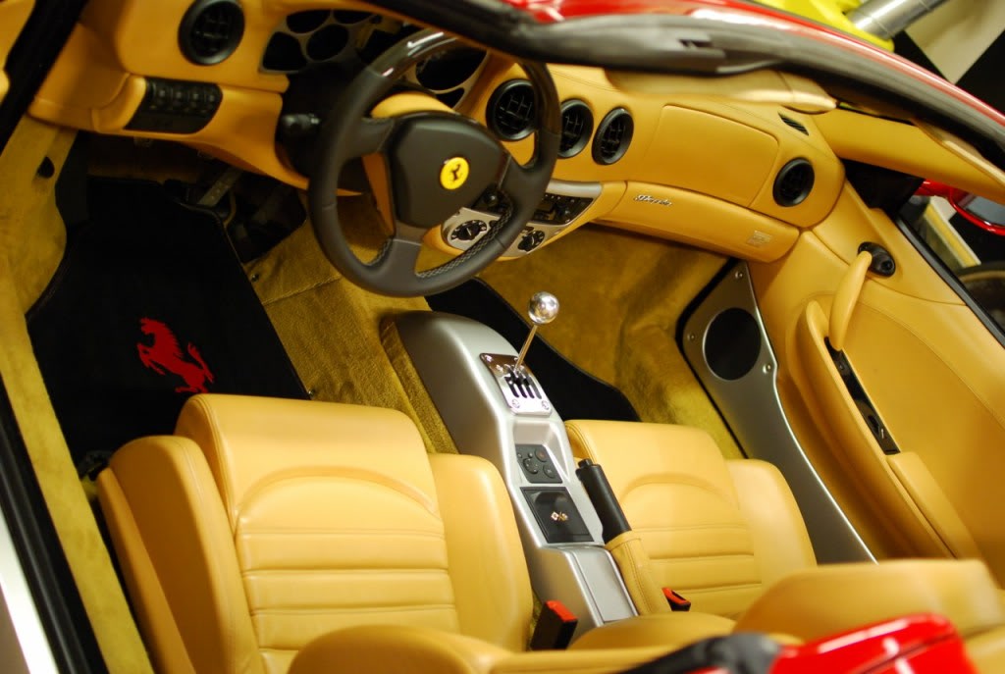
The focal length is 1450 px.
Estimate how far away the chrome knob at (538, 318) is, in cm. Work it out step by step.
Edge pixels: (540, 291), (520, 372)
Actual size ≈ 12.8 cm
Size in the image = √((540 - 520)² + (372 - 291)²) = 83 px
Distance = focal length × actual size / size in the image = 1450 × 12.8 / 83 = 223.6 cm
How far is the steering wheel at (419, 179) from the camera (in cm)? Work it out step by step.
Edge pixels: (430, 30), (430, 296)
Actual size ≈ 33.9 cm
Size in the image = 296 - 30 = 266 px
Distance = focal length × actual size / size in the image = 1450 × 33.9 / 266 = 184.8 cm
